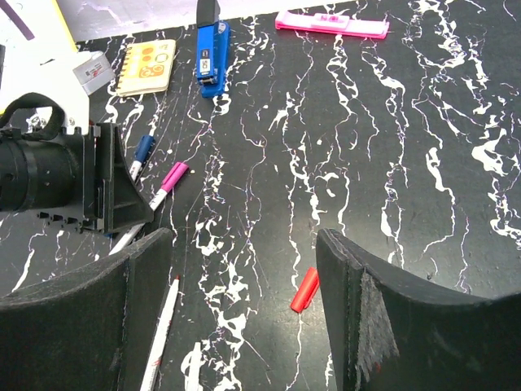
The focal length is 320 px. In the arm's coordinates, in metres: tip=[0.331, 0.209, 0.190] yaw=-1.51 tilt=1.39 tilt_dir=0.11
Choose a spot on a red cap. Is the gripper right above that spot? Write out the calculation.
Red cap: at (310, 284)
Where the gripper would land: (290, 301)
Offset right in the picture: about 0.019 m
Offset up in the picture: about 0.014 m
Picture right, in the arm's axes = (cos(yaw), sin(yaw)) = (cos(-1.51), sin(-1.51)) = (0.061, -0.998)
Picture up, in the arm's axes = (-sin(yaw), cos(yaw)) = (0.998, 0.061)
Move = offset right * picture right + offset up * picture up = 0.019 * (0.061, -0.998) + 0.014 * (0.998, 0.061) = (0.015, -0.018) m
New position = tip + move = (0.331, 0.209) + (0.015, -0.018) = (0.346, 0.191) m
Length of the move = sqrt(0.015^2 + (-0.018)^2) = 0.023 m
Lined up (within 0.02 m)? 0.023 >= 0.02, so no
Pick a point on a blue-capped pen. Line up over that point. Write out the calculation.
Blue-capped pen: at (145, 142)
Where the gripper would land: (290, 301)
Offset right in the picture: about -0.176 m
Offset up in the picture: about 0.204 m
Picture right, in the arm's axes = (cos(yaw), sin(yaw)) = (cos(-1.51), sin(-1.51)) = (0.061, -0.998)
Picture up, in the arm's axes = (-sin(yaw), cos(yaw)) = (0.998, 0.061)
Move = offset right * picture right + offset up * picture up = -0.176 * (0.061, -0.998) + 0.204 * (0.998, 0.061) = (0.193, 0.188) m
New position = tip + move = (0.331, 0.209) + (0.193, 0.188) = (0.524, 0.397) m
Length of the move = sqrt(0.193^2 + 0.188^2) = 0.269 m
Lined up already (within 0.02 m)? 0.269 >= 0.02, so no
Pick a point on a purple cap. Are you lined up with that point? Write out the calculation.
Purple cap: at (180, 169)
Where the gripper would land: (290, 301)
Offset right in the picture: about -0.124 m
Offset up in the picture: about 0.159 m
Picture right, in the arm's axes = (cos(yaw), sin(yaw)) = (cos(-1.51), sin(-1.51)) = (0.061, -0.998)
Picture up, in the arm's axes = (-sin(yaw), cos(yaw)) = (0.998, 0.061)
Move = offset right * picture right + offset up * picture up = -0.124 * (0.061, -0.998) + 0.159 * (0.998, 0.061) = (0.151, 0.133) m
New position = tip + move = (0.331, 0.209) + (0.151, 0.133) = (0.482, 0.342) m
Length of the move = sqrt(0.151^2 + 0.133^2) = 0.201 m
Lined up (within 0.02 m)? 0.201 >= 0.02, so no
